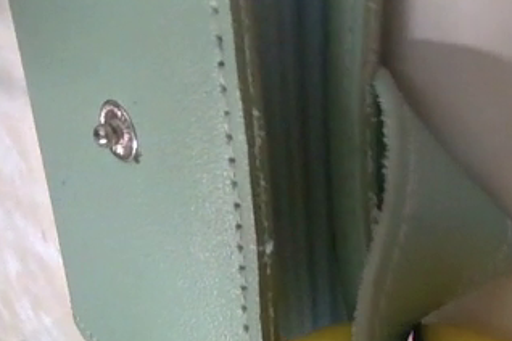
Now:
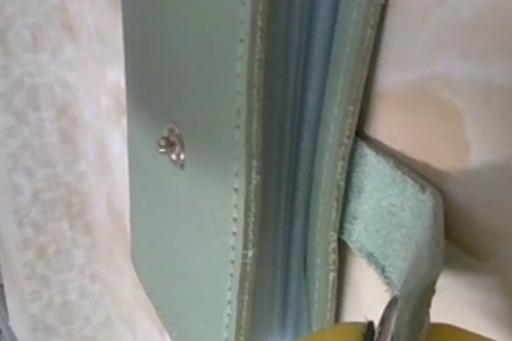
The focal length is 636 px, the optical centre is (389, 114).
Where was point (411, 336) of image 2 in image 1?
moved
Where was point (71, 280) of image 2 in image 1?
out of view
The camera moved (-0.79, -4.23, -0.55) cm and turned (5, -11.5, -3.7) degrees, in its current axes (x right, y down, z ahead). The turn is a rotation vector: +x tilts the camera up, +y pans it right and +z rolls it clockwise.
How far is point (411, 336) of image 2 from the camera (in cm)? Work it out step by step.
Match in image 1: it moved, so can't triangulate
Depth by eye ≈ 7.9 cm
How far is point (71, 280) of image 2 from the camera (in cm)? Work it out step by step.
Match in image 1: out of view, so can't triangulate
Depth by eye ≈ 33.4 cm
